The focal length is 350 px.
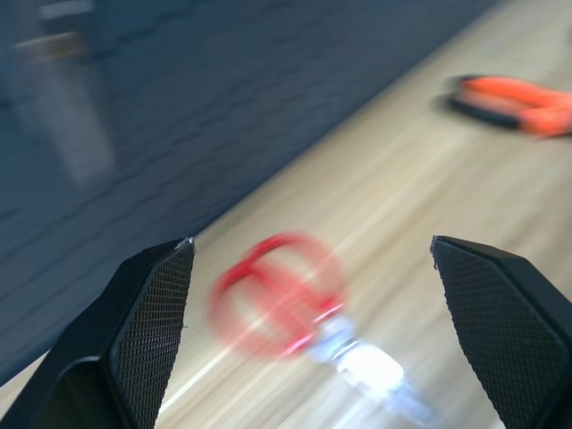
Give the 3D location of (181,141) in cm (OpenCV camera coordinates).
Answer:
(-8.0, -5.6, 26.7)

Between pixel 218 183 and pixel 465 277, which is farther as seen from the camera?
pixel 218 183

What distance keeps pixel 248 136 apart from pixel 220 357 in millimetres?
185

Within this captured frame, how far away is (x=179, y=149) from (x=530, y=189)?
267mm

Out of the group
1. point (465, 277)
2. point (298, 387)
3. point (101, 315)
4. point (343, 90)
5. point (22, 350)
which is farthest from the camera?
point (343, 90)

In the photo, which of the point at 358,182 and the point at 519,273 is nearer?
the point at 519,273

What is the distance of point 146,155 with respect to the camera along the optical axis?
9.91 inches

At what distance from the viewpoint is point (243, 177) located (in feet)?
1.088

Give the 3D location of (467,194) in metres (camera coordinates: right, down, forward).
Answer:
(0.139, -0.016, 0.267)

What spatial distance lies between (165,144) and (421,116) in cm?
22.9

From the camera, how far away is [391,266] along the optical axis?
0.245 metres

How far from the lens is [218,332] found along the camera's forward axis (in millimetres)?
239

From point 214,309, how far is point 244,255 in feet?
0.153

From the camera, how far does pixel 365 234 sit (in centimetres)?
26.4

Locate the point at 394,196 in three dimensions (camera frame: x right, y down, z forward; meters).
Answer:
(0.086, -0.015, 0.280)

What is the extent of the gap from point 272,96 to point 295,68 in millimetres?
32

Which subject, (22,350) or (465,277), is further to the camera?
(22,350)

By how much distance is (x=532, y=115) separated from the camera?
11.53 inches

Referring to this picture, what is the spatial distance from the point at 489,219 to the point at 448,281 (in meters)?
0.184

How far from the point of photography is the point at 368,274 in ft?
0.802

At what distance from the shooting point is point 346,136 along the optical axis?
1.059 ft

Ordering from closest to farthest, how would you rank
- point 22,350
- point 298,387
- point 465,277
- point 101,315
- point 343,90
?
point 101,315
point 465,277
point 298,387
point 22,350
point 343,90

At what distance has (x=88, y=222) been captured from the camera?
25.1 cm
